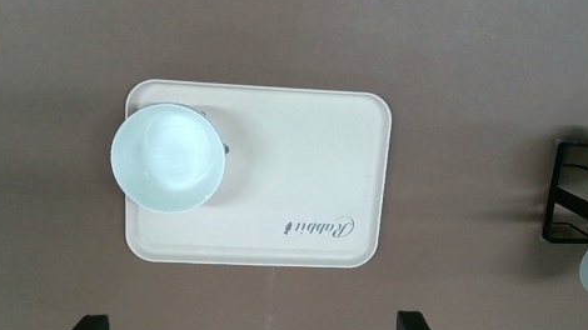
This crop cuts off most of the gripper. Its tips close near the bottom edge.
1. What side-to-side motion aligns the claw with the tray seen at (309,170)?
right 3.7 centimeters
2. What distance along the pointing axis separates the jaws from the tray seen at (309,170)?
about 42.2 centimeters
